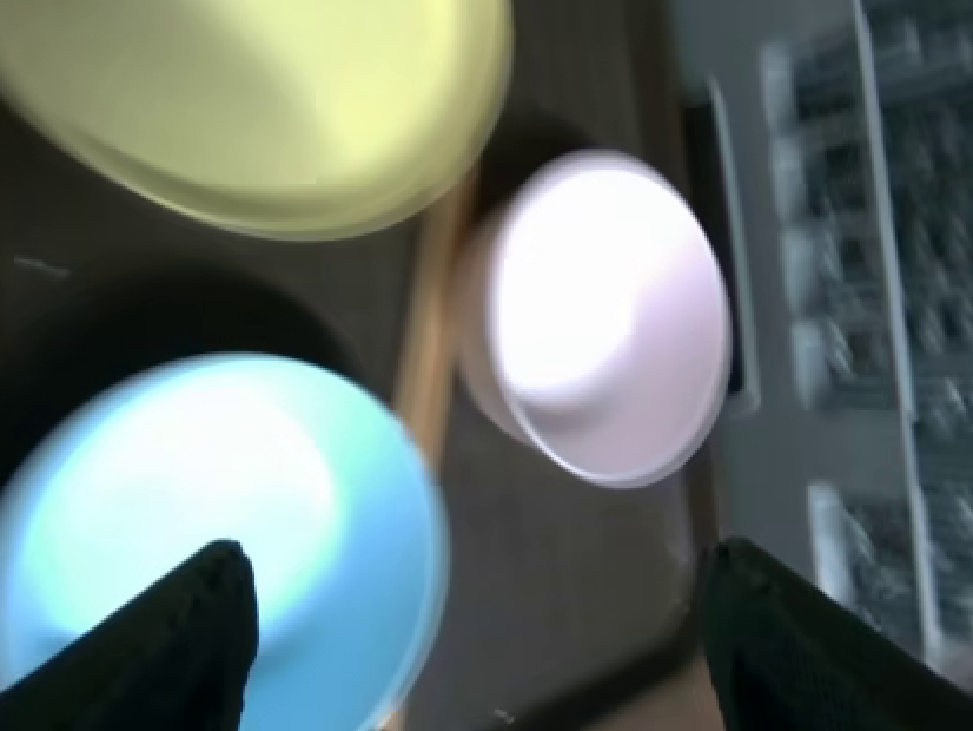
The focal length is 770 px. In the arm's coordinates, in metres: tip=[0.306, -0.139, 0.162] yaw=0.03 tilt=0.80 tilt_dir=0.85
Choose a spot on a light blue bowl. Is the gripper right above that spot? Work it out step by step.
Light blue bowl: pixel (239, 446)
Going straight down, the gripper lands at: (152, 461)
Offset right in the picture ≈ 0.026 m
Offset up in the picture ≈ 0.003 m
Picture right, in the arm's axes = (cos(yaw), sin(yaw)) = (cos(0.03), sin(0.03)) = (1.000, 0.030)
Picture up, in the arm's axes = (-sin(yaw), cos(yaw)) = (-0.030, 1.000)
Move = offset right × picture right + offset up × picture up = 0.026 × (1.000, 0.030) + 0.003 × (-0.030, 1.000) = (0.026, 0.004) m
New position = tip + move = (0.306, -0.139) + (0.026, 0.004) = (0.332, -0.135) m
Length of the move = √(0.026² + 0.004²) = 0.026 m
Lined up (within 0.02 m)? 0.026 ≥ 0.02, so no
